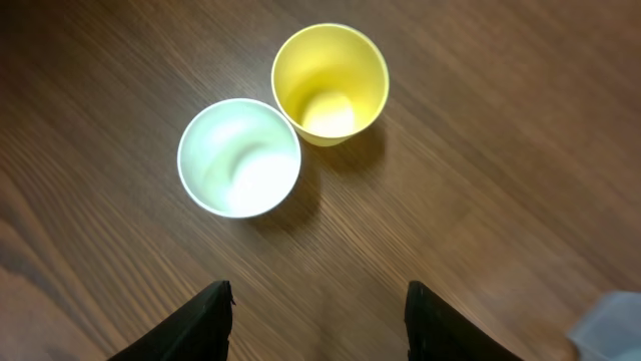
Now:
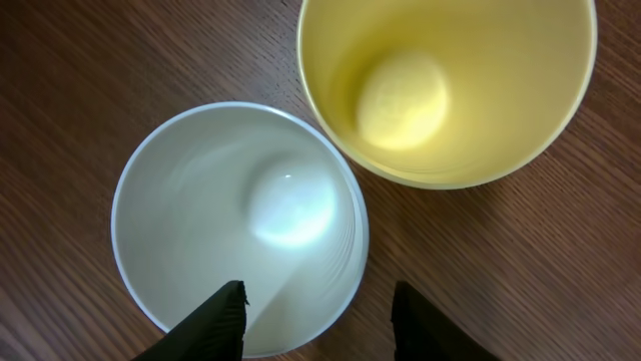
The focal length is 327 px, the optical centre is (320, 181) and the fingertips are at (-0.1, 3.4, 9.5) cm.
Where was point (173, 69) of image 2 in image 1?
[191, 90]
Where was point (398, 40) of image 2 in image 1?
[324, 83]
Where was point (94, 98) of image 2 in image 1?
[137, 105]
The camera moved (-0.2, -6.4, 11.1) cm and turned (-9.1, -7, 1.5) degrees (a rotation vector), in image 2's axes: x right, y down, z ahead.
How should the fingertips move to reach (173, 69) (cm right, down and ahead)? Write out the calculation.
Same point in image 1: (191, 90)
Lens distortion: small
Corrected for the turn = (191, 90) rotated by (9.1, 7, -1.5) degrees = (226, 39)
Parallax in x = 226 - 173 = 53 px
Pixels from centre = 226 - 320 = -94 px
Depth = (focal length × move right - pixels from centre × move ahead) / parallax = (327 × (-0.2) - (-94) × 11.1) / 53 = (-65.4 - (-1043.4)) / 53 = 978 / 53 = 18.5 cm
Right of the camera = (x - centre x) × depth / focal length = (173 - 320) × 18.5 / 327 = -8.3 cm
Down from the camera = (y - centre y) × depth / focal length = (69 - 181) × 18.5 / 327 = -6.3 cm
From the fingertips = (right, down, depth) - fingertips = (-8.3, -6.3, 18.5) - (-0.1, 3.4, 9.5) = (-8.2, -9.7, 9.0) cm
Is that point where the fingertips would close? no
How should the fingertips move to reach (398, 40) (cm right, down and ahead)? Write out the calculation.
Same point in image 1: (324, 83)
Lens distortion: small
Corrected for the turn = (324, 83) rotated by (9.1, 7, -1.5) degrees = (362, 21)
Parallax in x = 362 - 398 = -36 px
Pixels from centre = 362 - 320 = 42 px
Depth = (focal length × move right - pixels from centre × move ahead) / parallax = (327 × (-0.2) - 42 × 11.1) / (-36) = (-65.4 - 466.2) / (-36) = -531.6 / (-36) = 14.8 cm
Right of the camera = (x - centre x) × depth / focal length = (398 - 320) × 14.8 / 327 = 3.5 cm
Down from the camera = (y - centre y) × depth / focal length = (40 - 181) × 14.8 / 327 = -6.4 cm
From the fingertips = (right, down, depth) - fingertips = (3.5, -6.4, 14.8) - (-0.1, 3.4, 9.5) = (3.6, -9.8, 5.3) cm
Is that point where the fingertips would close? no
